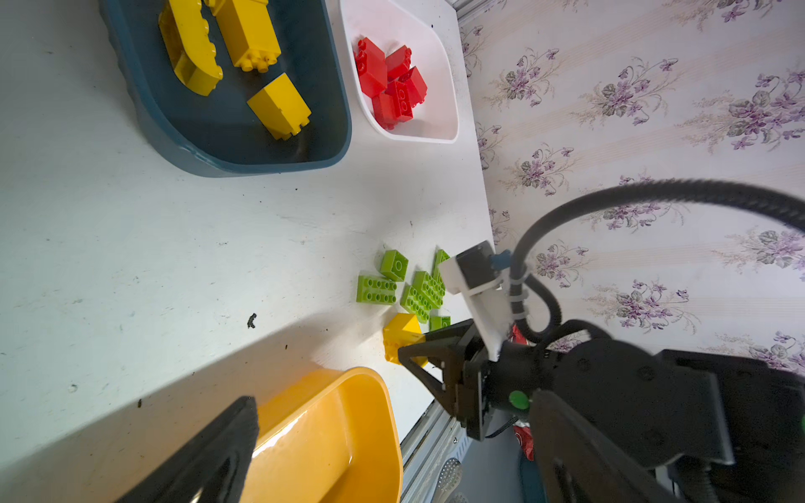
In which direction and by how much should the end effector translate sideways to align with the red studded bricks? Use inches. left 1.4 inches
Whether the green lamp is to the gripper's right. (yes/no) yes
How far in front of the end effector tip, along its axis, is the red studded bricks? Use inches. 14.0 inches
